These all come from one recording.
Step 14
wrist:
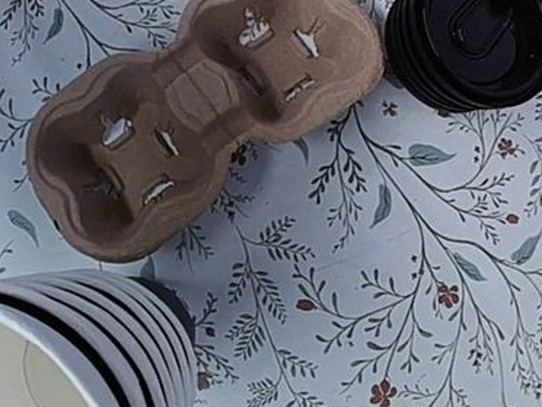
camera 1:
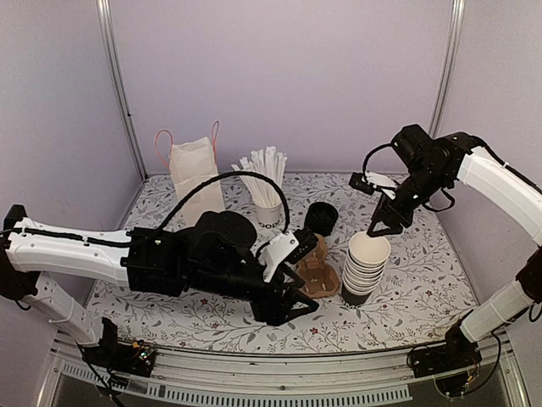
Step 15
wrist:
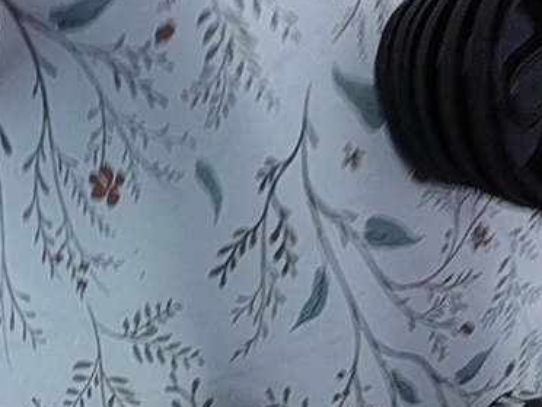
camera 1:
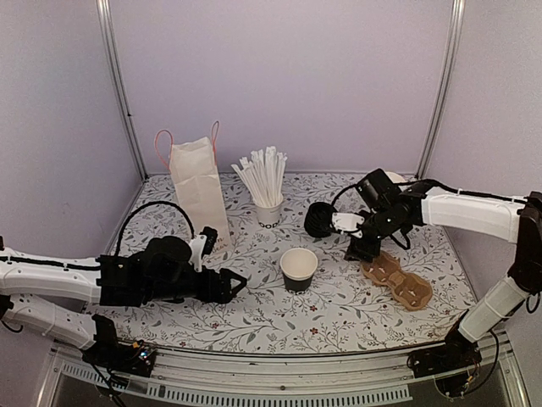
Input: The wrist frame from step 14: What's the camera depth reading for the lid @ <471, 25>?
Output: Estimated at 0.246 metres.
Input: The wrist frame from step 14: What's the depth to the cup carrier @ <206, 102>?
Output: It's 0.260 metres away.
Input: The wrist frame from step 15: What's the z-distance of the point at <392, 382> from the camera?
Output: It's roughly 0.223 metres from the lens.
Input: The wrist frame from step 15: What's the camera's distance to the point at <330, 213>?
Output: I'd say 0.206 metres.
